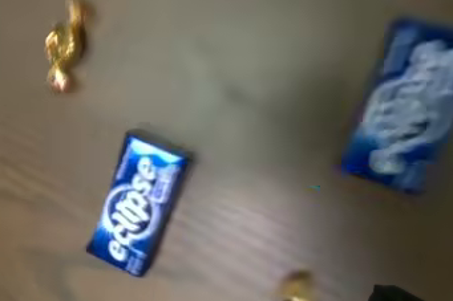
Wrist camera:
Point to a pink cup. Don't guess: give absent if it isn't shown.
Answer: absent
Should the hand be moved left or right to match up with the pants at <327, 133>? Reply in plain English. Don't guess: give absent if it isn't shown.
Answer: absent
